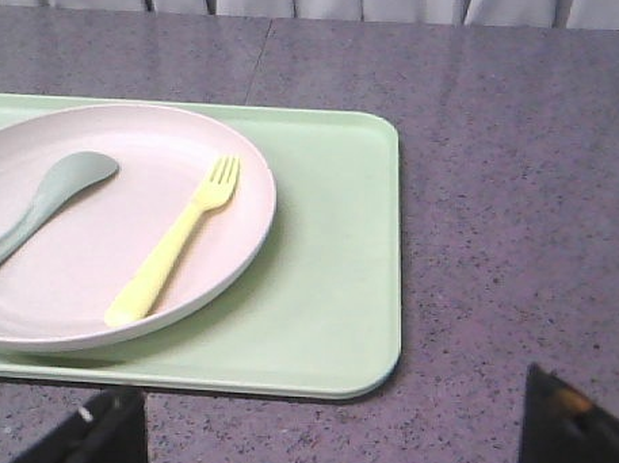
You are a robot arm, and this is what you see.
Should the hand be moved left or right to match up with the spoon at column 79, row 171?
Left
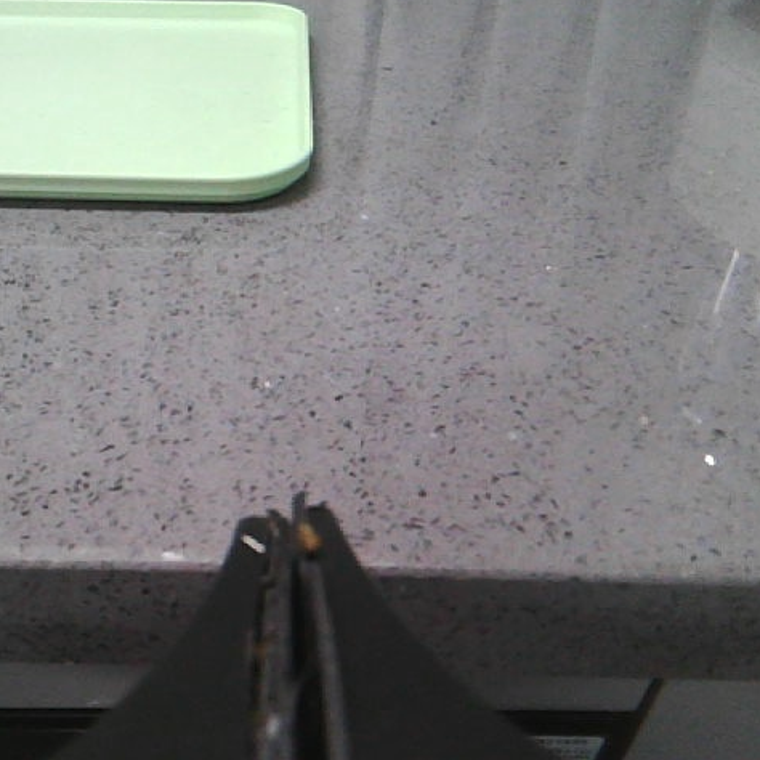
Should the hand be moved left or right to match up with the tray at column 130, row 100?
Left
